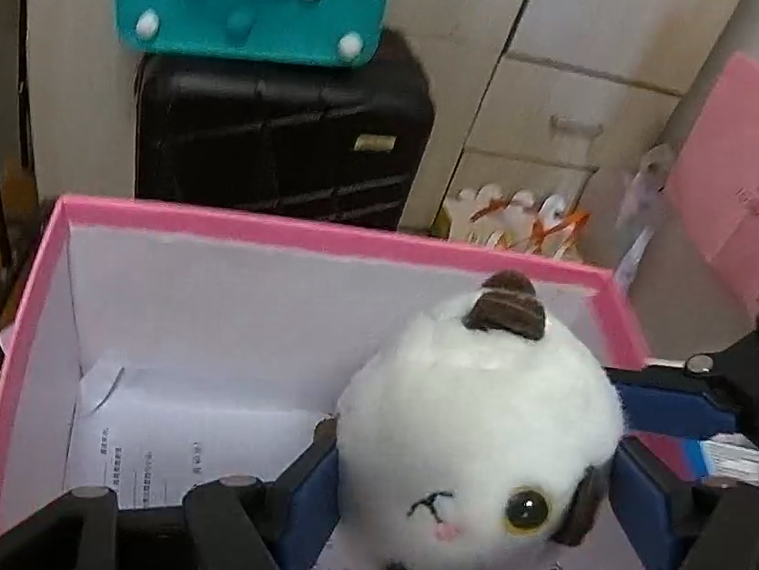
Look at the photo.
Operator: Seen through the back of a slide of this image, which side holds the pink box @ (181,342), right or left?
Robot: Right
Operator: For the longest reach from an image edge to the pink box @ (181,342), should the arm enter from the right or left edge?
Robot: Right
